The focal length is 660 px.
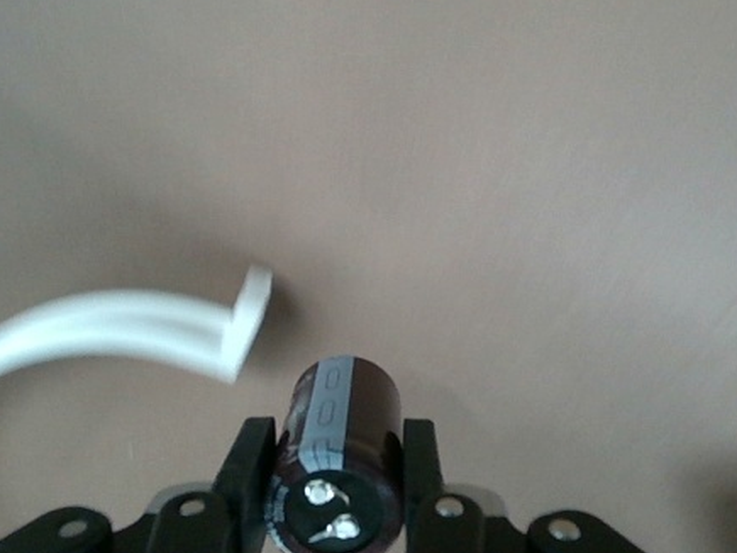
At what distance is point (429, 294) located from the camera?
8.52 inches

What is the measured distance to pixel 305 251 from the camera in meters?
0.211

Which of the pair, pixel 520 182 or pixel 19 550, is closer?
pixel 19 550

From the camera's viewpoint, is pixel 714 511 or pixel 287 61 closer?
pixel 287 61

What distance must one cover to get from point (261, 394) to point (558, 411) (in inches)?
3.99

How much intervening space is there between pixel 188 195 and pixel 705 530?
0.715 ft

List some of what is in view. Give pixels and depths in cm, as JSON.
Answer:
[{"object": "white curved clip", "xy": [17, 343], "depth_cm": 19.0}, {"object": "capacitor", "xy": [339, 455], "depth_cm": 13.4}]

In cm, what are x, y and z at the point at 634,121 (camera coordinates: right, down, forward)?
(8.5, -5.0, 20.6)

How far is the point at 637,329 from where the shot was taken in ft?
0.732

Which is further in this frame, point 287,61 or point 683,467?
point 683,467

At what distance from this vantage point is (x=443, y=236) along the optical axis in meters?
0.212

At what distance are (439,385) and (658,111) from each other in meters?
0.115

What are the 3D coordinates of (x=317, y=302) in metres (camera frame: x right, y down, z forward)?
(-0.016, 0.008, 0.215)

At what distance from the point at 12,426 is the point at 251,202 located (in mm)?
109

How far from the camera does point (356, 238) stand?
0.691 feet

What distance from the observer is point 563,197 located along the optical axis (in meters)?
0.211

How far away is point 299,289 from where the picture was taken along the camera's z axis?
21.4 cm

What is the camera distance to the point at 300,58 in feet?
0.645
